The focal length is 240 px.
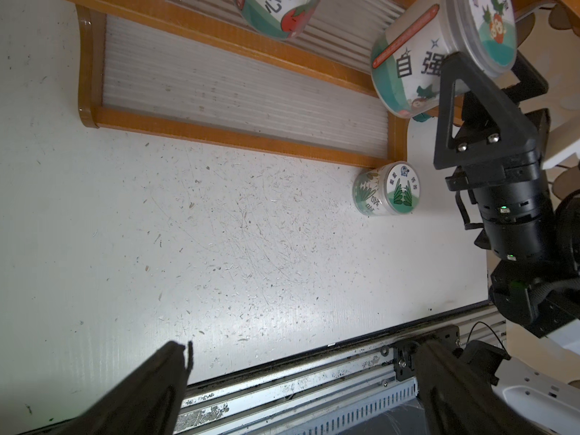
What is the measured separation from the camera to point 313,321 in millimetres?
415

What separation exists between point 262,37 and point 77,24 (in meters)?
0.252

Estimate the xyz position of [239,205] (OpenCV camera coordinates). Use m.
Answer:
(-0.076, -0.017, 0.374)

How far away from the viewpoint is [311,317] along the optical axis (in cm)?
41.3

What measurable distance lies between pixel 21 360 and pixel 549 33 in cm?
112.0

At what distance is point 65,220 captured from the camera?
29.9cm

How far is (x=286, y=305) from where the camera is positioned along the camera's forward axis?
0.398 meters

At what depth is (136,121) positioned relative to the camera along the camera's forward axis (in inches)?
12.43

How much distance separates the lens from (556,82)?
1.787ft

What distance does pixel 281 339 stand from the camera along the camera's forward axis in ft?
1.288

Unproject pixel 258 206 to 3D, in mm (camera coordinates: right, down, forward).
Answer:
(-49, -16, 385)

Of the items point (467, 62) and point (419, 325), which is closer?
point (467, 62)

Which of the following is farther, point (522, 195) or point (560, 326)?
point (560, 326)

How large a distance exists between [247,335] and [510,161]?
368 millimetres

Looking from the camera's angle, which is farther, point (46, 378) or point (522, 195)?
point (46, 378)

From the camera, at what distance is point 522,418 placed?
2.24 inches

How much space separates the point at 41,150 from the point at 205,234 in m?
0.197
